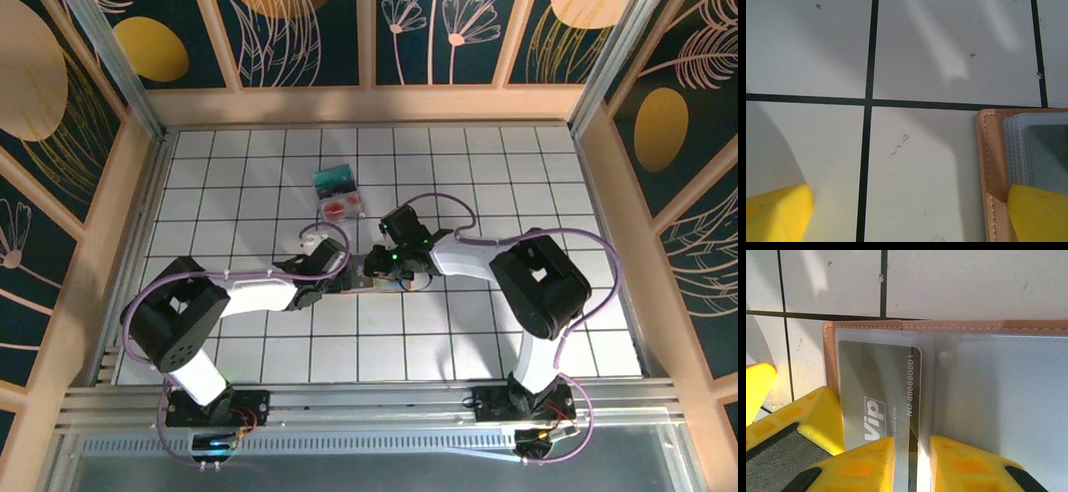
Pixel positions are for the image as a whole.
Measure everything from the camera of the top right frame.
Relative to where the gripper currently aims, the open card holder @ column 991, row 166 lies 0.04 m to the right and 0.01 m up.
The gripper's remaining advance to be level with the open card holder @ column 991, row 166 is 0.01 m.
